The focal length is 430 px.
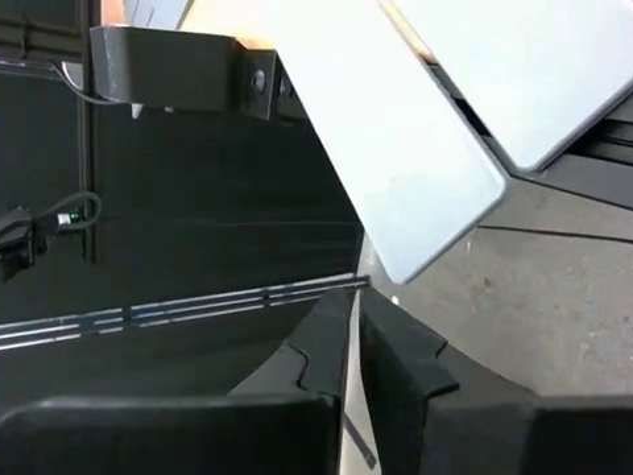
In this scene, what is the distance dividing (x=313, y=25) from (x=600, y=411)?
166mm

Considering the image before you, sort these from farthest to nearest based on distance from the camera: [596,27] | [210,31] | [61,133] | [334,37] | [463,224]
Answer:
[61,133], [210,31], [334,37], [463,224], [596,27]

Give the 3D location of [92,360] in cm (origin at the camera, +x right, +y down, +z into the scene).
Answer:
(-52.7, 29.1, 100.5)

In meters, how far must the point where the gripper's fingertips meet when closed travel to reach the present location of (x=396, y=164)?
0.047

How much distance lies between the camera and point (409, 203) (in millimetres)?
124

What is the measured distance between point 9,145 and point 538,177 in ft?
2.987

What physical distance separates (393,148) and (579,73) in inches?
2.13

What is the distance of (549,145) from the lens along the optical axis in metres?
0.090

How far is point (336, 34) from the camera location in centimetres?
15.3

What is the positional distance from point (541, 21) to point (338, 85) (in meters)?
0.074

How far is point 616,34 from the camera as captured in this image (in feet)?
0.260

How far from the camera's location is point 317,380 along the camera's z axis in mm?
62

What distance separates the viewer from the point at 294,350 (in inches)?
2.81

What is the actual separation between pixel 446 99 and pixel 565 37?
0.102 ft

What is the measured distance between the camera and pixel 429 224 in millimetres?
118

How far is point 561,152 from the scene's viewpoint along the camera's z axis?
0.090 meters

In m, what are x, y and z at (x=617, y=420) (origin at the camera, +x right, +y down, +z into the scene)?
(0.024, 0.015, 0.034)

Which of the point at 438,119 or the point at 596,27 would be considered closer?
the point at 596,27

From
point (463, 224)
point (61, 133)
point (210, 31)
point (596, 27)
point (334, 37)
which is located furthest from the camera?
point (61, 133)

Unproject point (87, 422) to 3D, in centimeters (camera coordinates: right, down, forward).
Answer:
(-1.8, 1.5, 3.4)

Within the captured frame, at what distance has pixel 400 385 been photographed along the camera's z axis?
69 mm

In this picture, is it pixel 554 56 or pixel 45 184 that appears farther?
pixel 45 184

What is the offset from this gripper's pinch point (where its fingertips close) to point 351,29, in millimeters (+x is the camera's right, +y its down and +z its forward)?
(1, -90, 37)

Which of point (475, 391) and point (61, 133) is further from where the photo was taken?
point (61, 133)

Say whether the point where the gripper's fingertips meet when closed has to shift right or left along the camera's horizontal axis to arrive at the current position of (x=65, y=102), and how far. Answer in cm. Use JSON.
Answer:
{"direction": "left", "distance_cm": 46.9}

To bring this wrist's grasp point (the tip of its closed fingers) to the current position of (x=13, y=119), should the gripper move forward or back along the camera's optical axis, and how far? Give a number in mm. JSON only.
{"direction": "forward", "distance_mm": 644}

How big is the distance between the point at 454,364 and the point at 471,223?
0.162 ft
